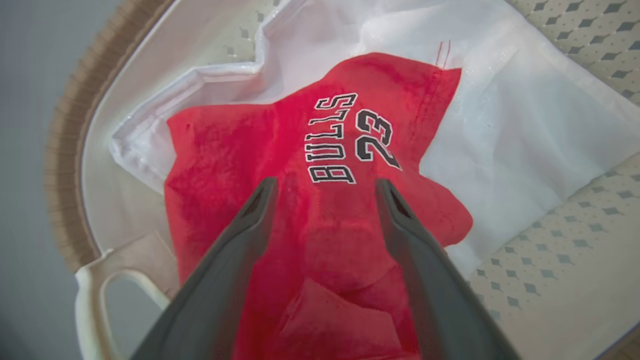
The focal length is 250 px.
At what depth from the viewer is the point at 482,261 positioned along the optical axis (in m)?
0.174

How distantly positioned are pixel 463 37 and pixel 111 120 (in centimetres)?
22.9

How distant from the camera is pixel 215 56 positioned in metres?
0.129

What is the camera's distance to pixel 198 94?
0.441ft

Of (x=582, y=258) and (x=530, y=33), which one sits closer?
(x=582, y=258)

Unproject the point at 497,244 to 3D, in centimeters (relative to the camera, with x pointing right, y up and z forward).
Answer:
(12.9, -5.3, 17.5)

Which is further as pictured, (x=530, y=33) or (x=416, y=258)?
(x=530, y=33)

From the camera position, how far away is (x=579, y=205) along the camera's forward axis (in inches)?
5.82

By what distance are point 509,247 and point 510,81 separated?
118 millimetres

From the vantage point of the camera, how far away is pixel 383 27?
7.33 inches

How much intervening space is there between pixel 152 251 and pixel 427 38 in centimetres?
22.9

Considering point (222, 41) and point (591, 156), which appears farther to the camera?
point (591, 156)

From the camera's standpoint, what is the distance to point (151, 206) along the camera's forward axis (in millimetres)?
128

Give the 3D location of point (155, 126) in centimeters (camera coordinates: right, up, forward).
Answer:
(-8.6, 2.4, 12.4)

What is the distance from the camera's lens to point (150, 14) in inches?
3.71

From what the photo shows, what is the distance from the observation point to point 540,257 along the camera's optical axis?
14.5 cm

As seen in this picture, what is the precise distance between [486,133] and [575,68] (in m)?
0.070
